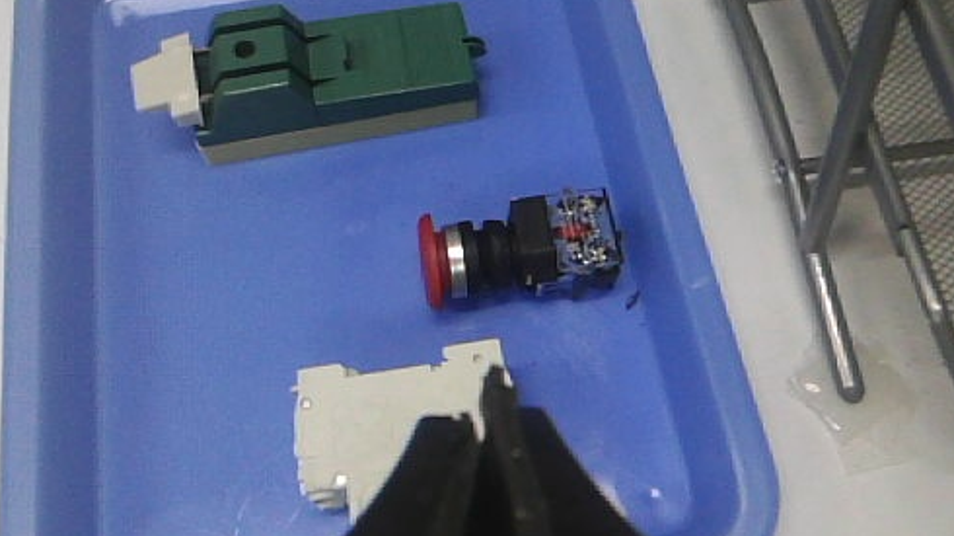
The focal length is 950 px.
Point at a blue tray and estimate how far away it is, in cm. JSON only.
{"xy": [178, 283], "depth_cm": 39.0}
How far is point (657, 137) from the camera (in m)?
0.382
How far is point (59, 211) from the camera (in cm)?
38.5
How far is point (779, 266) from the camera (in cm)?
39.0
